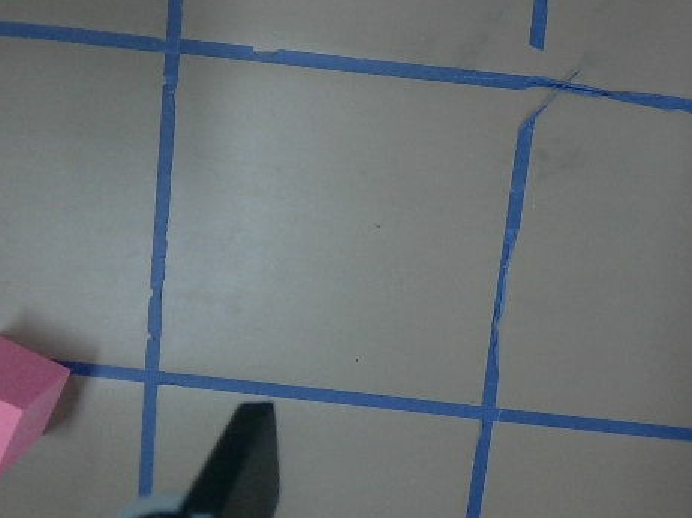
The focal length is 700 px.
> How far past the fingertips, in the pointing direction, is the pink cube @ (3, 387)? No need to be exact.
Around 28 cm
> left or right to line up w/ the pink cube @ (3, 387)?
Left
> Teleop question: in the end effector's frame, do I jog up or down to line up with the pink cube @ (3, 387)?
Down
